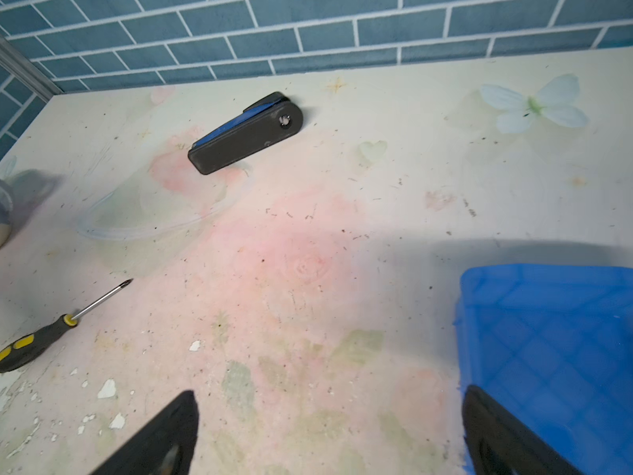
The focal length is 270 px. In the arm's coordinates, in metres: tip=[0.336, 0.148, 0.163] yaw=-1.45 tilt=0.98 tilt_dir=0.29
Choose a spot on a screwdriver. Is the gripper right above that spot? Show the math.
Screwdriver: pixel (30, 345)
Spot straight below the gripper: (364, 399)
Offset right in the image ≈ -0.365 m
Offset up in the image ≈ 0.051 m
Image right, in the arm's axes = (cos(yaw), sin(yaw)) = (cos(-1.45), sin(-1.45)) = (0.121, -0.993)
Image up, in the arm's axes = (-sin(yaw), cos(yaw)) = (0.993, 0.121)
Move = offset right × image right + offset up × image up = -0.365 × (0.121, -0.993) + 0.051 × (0.993, 0.121) = (0.006, 0.369) m
Goal = tip + move = (0.336, 0.148) + (0.006, 0.369) = (0.342, 0.517) m
Length of the move = √(0.006² + 0.369²) = 0.369 m
Lined up (within 0.02 m)? 0.369 ≥ 0.02, so no
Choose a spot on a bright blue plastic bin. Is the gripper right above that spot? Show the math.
Bright blue plastic bin: pixel (578, 342)
Spot straight below the gripper: (364, 399)
Offset right in the image ≈ 0.169 m
Offset up in the image ≈ 0.037 m
Image right, in the arm's axes = (cos(yaw), sin(yaw)) = (cos(-1.45), sin(-1.45)) = (0.121, -0.993)
Image up, in the arm's axes = (-sin(yaw), cos(yaw)) = (0.993, 0.121)
Move = offset right × image right + offset up × image up = 0.169 × (0.121, -0.993) + 0.037 × (0.993, 0.121) = (0.057, -0.163) m
Goal = tip + move = (0.336, 0.148) + (0.057, -0.163) = (0.393, -0.015) m
Length of the move = √(0.057² + (-0.163)²) = 0.173 m
Lined up (within 0.02 m)? 0.173 ≥ 0.02, so no
